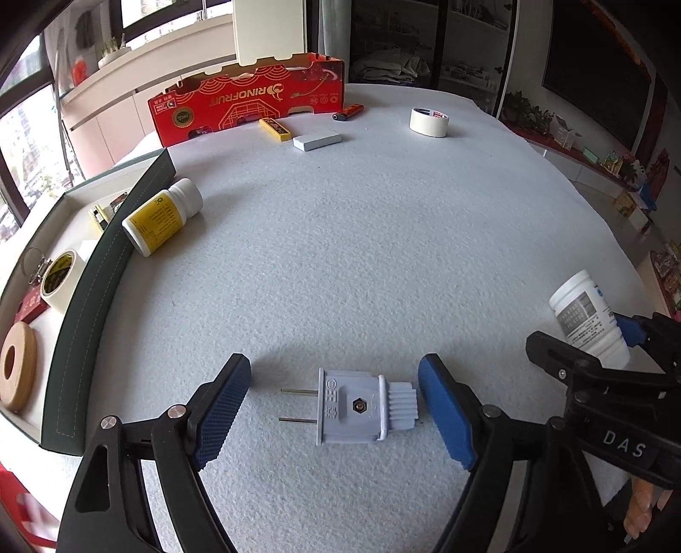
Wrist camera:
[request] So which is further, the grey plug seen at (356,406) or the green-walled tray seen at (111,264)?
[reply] green-walled tray
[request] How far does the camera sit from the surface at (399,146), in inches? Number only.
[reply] 10.2
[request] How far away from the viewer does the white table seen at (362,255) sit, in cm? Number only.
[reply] 16.1
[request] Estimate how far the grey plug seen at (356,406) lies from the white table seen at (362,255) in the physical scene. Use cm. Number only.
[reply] 9.4
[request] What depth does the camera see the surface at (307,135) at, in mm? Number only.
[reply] 253
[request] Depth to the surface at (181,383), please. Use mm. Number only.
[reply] 112
